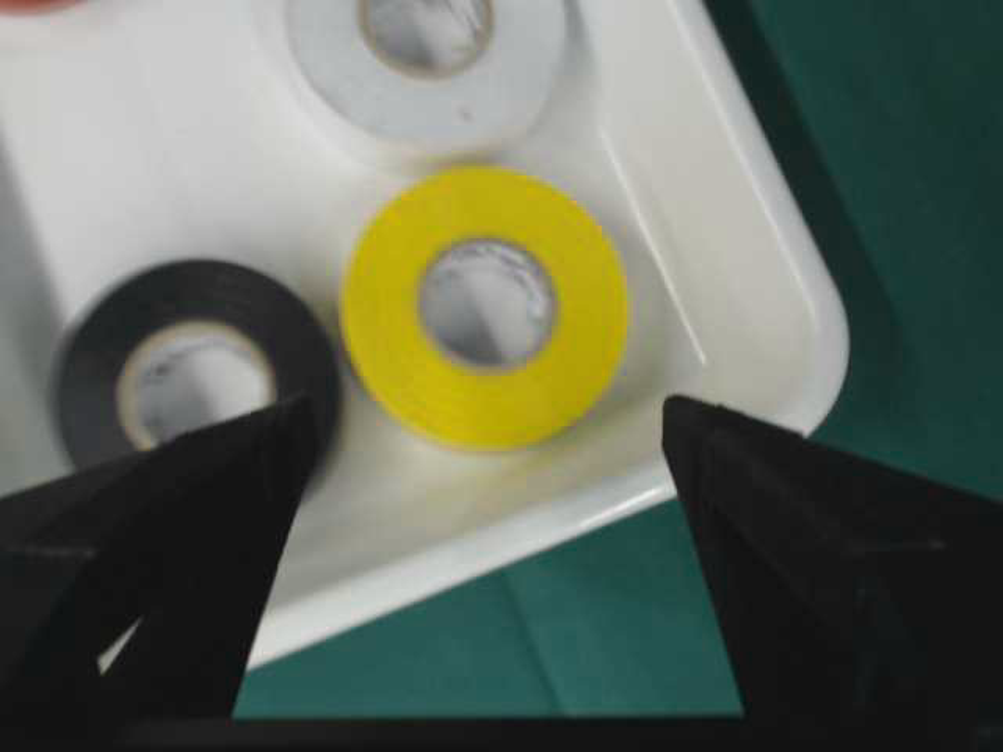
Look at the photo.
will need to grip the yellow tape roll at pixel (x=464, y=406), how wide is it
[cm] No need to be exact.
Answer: 7 centimeters
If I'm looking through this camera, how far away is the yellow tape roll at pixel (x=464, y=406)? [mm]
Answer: 258 millimeters
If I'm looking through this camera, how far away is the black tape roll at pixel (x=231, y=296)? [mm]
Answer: 257 millimeters
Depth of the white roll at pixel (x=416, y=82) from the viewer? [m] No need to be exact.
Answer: 0.27 meters
